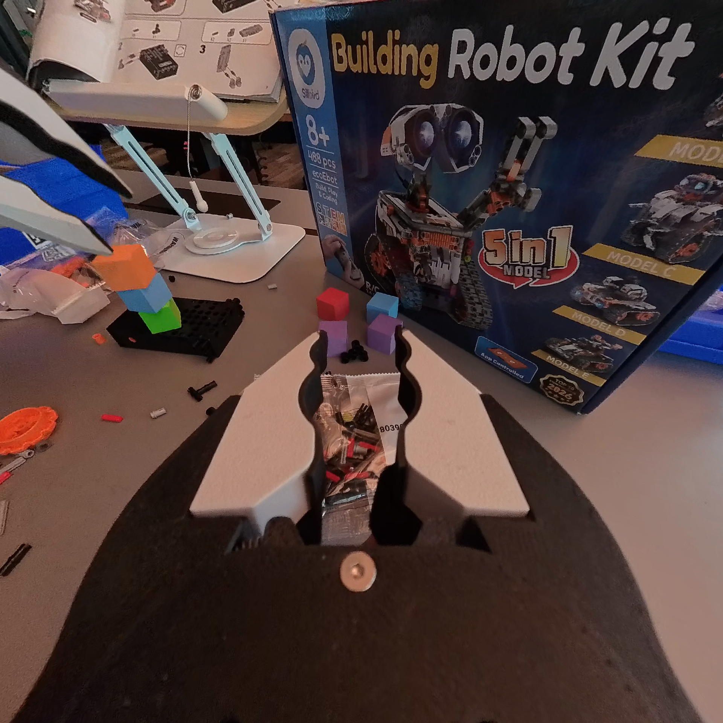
Input: What distance separates the surface at [77, 255] from the surface at [710, 711]? In cm, please.
Output: 65.8 cm.
Input: What's the camera's distance to the surface at [432, 16]? In cm, please.
Output: 15.7 cm.
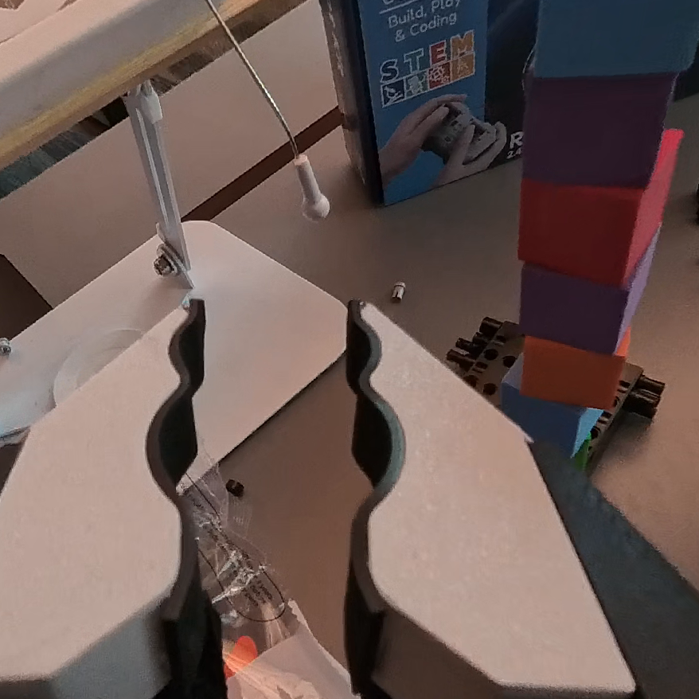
Input: What distance separates the surface at [591, 68] from the surface at [193, 697]? In cm, please.
Output: 20.4 cm.
Input: What's the camera's distance to the surface at [467, 554]? In cm, please.
Output: 7.7 cm.
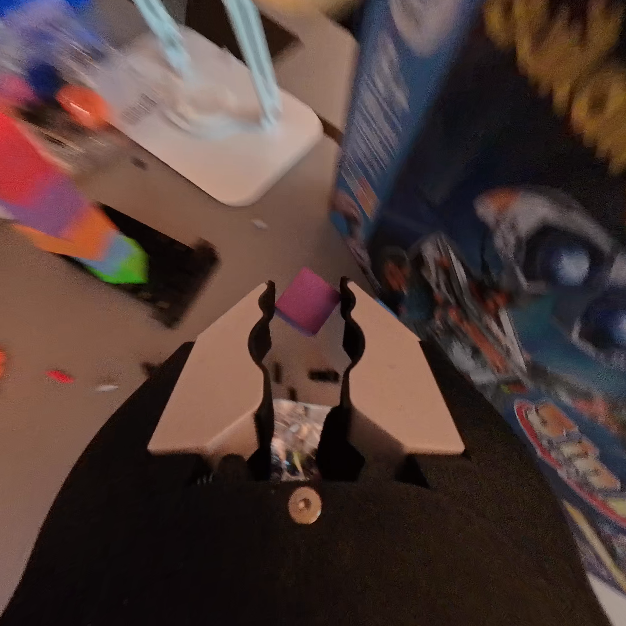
Input: What distance separates the surface at [1, 238] from the surface at [36, 503]? In cm, please.
Output: 21.3 cm.
Input: What's the camera's distance to the surface at [1, 238]? In cm, please.
Output: 23.4 cm.
